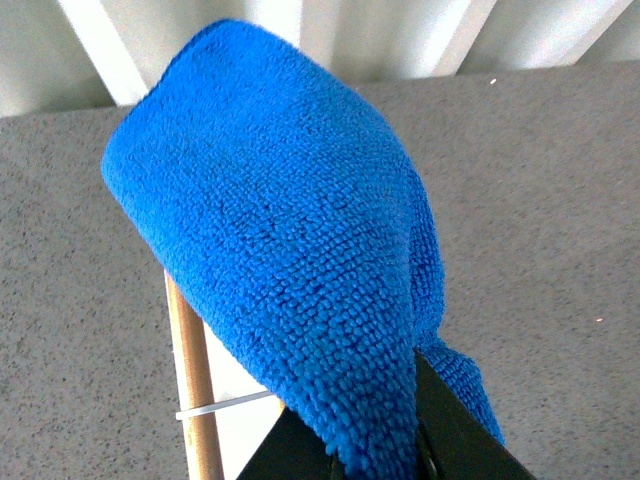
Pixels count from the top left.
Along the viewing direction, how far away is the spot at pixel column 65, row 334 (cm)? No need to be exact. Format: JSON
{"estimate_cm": 31}

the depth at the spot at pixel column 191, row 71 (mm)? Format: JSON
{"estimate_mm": 141}

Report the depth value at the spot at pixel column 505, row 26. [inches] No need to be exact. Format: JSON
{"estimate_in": 18}

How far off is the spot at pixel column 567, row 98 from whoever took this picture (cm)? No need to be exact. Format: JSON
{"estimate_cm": 45}

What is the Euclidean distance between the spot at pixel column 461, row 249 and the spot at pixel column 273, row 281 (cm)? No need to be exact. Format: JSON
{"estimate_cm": 32}

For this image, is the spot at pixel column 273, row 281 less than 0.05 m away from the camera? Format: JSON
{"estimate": false}

